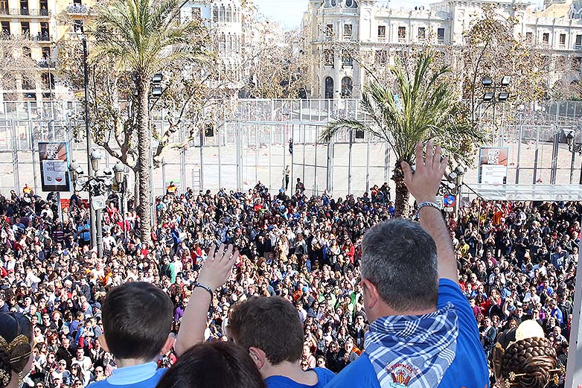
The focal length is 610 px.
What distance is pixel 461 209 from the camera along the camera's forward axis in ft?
63.1

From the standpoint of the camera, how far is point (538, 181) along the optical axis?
80.6 ft

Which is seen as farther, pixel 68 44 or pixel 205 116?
pixel 68 44

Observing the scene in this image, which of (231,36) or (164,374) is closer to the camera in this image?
(164,374)

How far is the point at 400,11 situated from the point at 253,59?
123 feet

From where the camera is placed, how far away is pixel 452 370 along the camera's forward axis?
2006mm

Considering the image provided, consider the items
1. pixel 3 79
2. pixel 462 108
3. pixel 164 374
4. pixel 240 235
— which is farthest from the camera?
pixel 3 79

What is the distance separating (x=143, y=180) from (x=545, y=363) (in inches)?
622

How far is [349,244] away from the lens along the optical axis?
15.3 m

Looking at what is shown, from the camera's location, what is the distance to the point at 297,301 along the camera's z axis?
35.7 feet

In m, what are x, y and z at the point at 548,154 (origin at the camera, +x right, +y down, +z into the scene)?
(12.95, -1.98, 29.94)

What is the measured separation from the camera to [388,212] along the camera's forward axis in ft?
60.0

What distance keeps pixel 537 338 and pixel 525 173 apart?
81.2 ft

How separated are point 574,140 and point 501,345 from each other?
19.1m

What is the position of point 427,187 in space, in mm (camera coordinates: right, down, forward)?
(631, -31, 2778)

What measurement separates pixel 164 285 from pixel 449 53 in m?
39.4

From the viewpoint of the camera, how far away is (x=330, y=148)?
70.1 feet

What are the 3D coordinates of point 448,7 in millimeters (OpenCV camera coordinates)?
(18558, -21897, 70870)

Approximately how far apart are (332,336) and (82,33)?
12692 mm

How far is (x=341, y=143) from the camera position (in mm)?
32153

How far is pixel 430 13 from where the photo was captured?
231 feet

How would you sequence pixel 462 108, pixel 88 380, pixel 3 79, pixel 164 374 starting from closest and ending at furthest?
pixel 164 374
pixel 88 380
pixel 462 108
pixel 3 79

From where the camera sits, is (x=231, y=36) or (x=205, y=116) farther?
(x=231, y=36)
